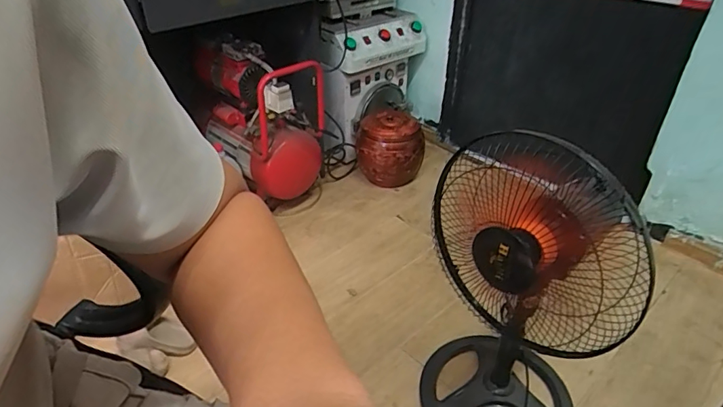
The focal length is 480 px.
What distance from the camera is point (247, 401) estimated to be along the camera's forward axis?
203 mm

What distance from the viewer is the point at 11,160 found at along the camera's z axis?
19.1 centimetres

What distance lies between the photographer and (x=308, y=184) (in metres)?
1.594

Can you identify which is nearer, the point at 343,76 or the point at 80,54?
the point at 80,54

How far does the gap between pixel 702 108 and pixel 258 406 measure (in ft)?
4.780

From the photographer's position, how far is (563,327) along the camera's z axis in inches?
31.12

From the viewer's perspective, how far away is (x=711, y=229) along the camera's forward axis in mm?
1336

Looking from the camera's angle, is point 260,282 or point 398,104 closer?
point 260,282

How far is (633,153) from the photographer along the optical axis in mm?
1430

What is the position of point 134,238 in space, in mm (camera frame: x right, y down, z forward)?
(-127, 19, 268)

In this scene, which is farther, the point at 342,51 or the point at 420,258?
the point at 342,51

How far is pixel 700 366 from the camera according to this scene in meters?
1.108

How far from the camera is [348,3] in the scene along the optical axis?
1.716 metres

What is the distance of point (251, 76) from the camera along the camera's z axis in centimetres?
147.9

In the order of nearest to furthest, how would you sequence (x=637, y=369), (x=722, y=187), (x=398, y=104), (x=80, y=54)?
(x=80, y=54)
(x=637, y=369)
(x=722, y=187)
(x=398, y=104)

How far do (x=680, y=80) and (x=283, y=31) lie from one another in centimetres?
111.4

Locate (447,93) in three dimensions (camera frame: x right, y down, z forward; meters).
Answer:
(0.362, -0.459, 2.007)

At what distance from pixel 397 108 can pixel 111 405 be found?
1.620 m

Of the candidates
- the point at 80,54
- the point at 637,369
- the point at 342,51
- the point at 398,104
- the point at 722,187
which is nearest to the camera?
the point at 80,54

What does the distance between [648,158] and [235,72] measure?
1262mm

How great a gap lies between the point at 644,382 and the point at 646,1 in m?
0.973

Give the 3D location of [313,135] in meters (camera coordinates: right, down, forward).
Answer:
(-0.157, -0.223, 1.569)

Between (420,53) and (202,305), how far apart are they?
5.493 ft
